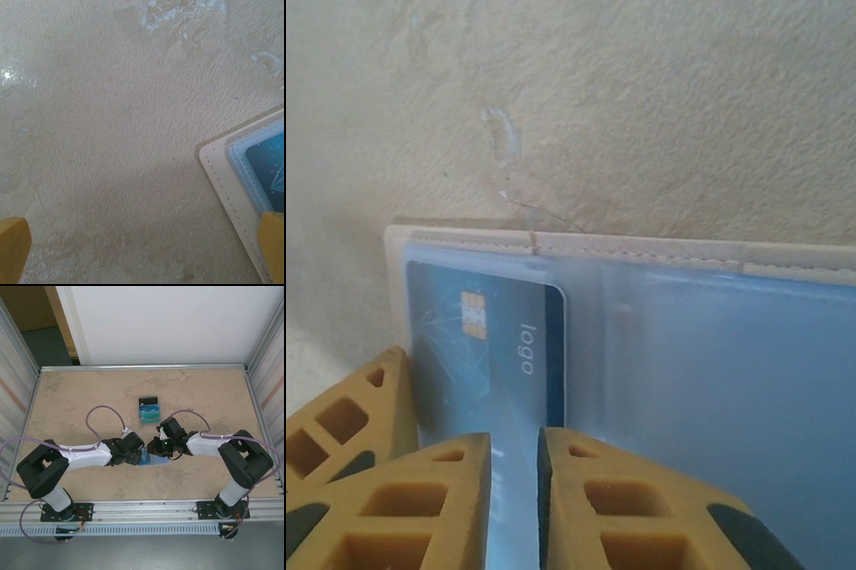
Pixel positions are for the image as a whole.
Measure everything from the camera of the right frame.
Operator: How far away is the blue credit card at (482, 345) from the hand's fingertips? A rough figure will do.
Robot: 0.03 metres.
